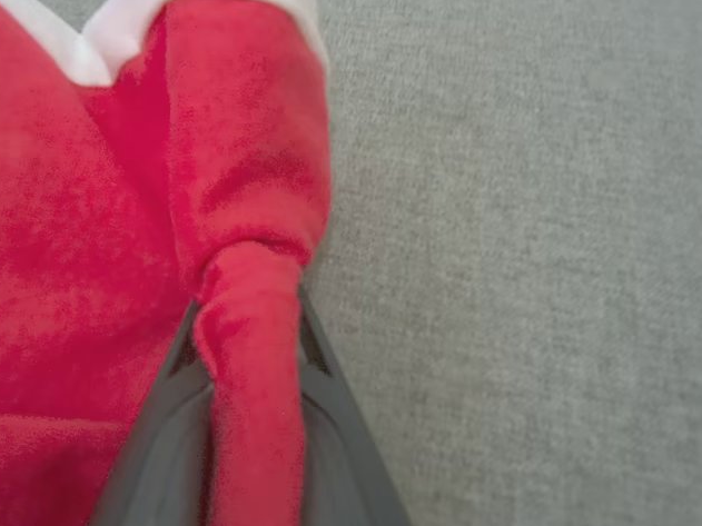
<question>How far is the point at (543, 29) from where the picture was taken? Round it.</question>
<answer>17 centimetres</answer>
<question>how far away is the point at (471, 357) from the camera in this shot
Round it.</question>
<answer>11 centimetres</answer>
<question>Which one is deeper in the image, the point at (632, 107) or the point at (325, 424)?</question>
<answer>the point at (632, 107)</answer>
<question>what's the real distance the point at (643, 65) to the point at (471, 357)
Round it.</question>
<answer>11 centimetres</answer>
